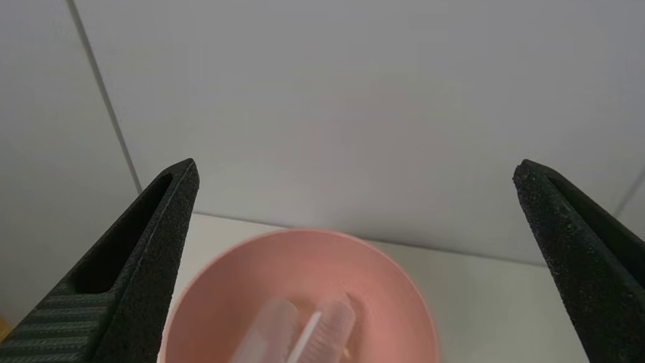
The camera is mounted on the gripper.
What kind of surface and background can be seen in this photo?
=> There is a plain whitish surface with pale grey panels or walls behind it.
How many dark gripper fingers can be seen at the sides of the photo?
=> Two fingers
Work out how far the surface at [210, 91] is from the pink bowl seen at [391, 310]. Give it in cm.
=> About 20.1 centimetres.
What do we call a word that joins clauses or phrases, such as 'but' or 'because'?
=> A word like that is called a conjunction.
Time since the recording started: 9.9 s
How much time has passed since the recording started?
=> 9.9 seconds have passed since the recording started.
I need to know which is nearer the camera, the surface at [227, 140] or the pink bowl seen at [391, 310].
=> The pink bowl seen at [391, 310].
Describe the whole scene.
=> A round pink bowl sits on a pale surface in front of plain grey panels. Inside it are some pale, elongated objects that are hard to identify. Dark, textured gripper fingers reach in from the left and right edges.
